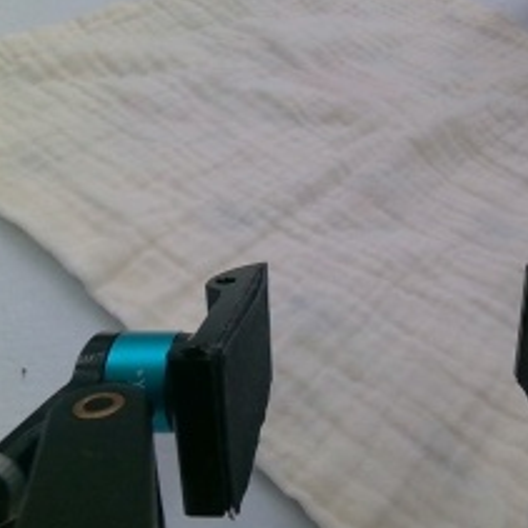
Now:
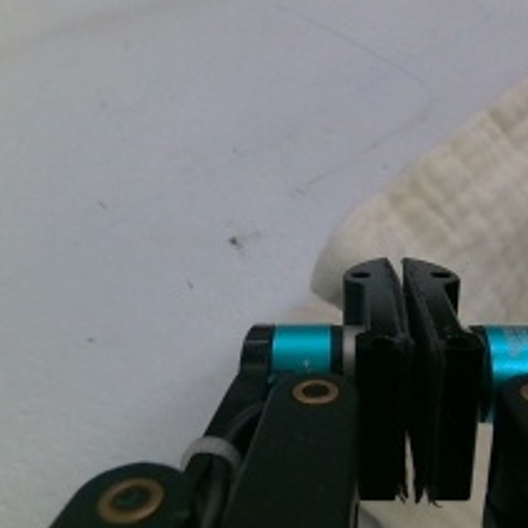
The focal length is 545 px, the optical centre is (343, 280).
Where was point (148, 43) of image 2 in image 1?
out of view
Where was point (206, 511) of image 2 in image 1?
on the gripper
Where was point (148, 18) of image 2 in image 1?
out of view
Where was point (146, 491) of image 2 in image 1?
on the gripper
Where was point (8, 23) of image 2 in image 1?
out of view
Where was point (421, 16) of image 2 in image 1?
out of view
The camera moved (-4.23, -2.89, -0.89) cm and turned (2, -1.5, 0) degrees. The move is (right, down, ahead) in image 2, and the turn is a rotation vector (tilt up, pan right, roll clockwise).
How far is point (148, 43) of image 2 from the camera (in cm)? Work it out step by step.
In image 1: out of view, so can't triangulate
Estimated depth ≈ 30.6 cm
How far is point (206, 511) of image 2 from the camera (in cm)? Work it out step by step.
In image 1: it moves with the camera, so can't triangulate
Estimated depth ≈ 5.8 cm
